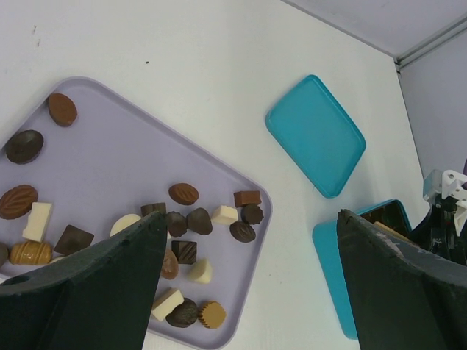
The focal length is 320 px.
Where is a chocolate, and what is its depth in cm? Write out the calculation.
Location: (23, 146)
Edge pixels: (10, 160), (38, 132)
Apparent size = √((38 - 10)² + (160 - 132)²) = 40 px
Actual size ≈ 3.5 cm
Depth = focal length × actual size / apparent size = 320 × 3.5 / 40 = 28.0 cm
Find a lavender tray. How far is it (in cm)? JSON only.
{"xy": [108, 165], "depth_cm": 35.5}
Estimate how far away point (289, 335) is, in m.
0.426
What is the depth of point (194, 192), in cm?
39.1
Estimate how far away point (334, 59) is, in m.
0.686
